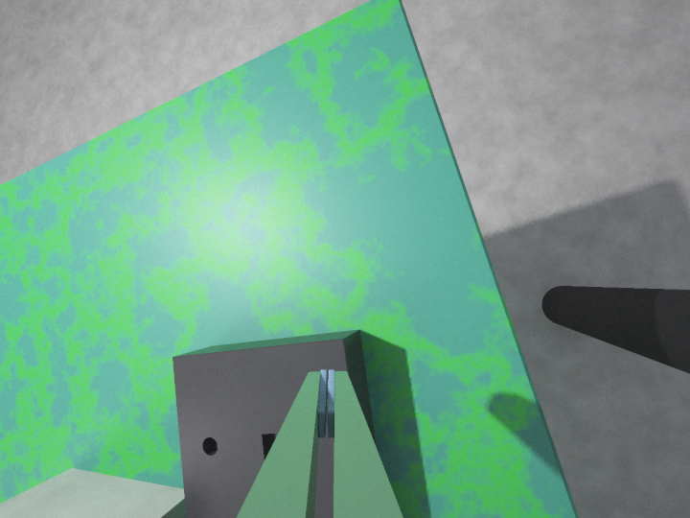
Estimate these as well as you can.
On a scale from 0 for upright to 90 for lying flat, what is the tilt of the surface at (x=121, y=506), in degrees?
0°
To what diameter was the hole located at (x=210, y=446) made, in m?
0.010 m
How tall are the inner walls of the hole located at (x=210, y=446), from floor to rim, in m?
0.007 m
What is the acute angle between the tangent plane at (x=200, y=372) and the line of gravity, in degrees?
90°
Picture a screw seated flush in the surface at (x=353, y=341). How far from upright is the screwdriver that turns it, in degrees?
90°
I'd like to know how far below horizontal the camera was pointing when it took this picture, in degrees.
74°
